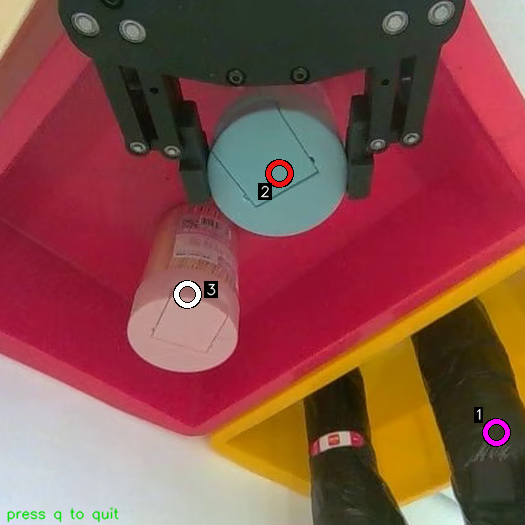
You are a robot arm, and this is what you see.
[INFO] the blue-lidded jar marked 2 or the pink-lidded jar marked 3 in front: The blue-lidded jar
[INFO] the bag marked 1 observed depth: 23 cm
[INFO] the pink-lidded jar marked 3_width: 5 cm
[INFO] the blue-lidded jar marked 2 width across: 5 cm
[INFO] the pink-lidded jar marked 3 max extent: 9 cm
